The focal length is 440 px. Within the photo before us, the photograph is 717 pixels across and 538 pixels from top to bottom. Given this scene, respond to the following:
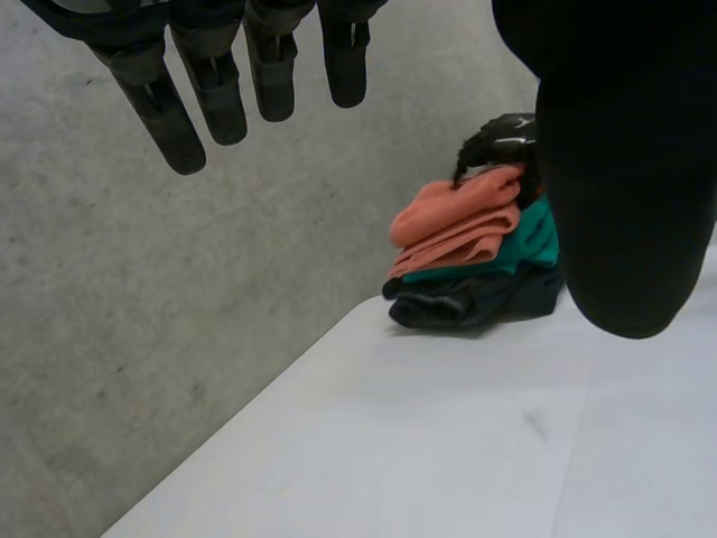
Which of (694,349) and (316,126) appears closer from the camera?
(694,349)

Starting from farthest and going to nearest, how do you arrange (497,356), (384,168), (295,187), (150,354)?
(384,168) → (295,187) → (150,354) → (497,356)

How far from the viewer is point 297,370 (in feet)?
2.600

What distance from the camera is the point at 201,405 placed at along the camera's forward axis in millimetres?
694

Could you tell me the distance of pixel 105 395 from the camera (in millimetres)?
597

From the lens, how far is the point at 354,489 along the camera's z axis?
1.361ft

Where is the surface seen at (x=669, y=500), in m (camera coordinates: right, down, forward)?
(0.196, 0.144, 0.276)

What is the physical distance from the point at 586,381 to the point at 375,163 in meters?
0.871

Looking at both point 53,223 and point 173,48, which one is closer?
point 53,223

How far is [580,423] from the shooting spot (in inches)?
14.48

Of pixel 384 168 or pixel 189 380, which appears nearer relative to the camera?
pixel 189 380

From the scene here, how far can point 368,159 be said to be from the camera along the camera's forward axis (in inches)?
45.21

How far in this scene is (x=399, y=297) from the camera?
0.673m

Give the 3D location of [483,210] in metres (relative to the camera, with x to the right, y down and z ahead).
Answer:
(0.159, -0.081, 0.566)

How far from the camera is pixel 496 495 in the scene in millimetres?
338

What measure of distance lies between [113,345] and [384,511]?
45.3 cm

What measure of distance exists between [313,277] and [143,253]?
13.66 inches

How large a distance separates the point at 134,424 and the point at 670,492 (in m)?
0.622

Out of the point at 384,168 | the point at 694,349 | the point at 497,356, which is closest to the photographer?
the point at 694,349

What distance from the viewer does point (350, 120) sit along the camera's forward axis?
1123mm

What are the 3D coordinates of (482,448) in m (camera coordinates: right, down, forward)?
(0.110, 0.157, 0.391)

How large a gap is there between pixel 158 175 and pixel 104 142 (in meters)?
0.087

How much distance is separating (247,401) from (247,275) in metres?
0.224
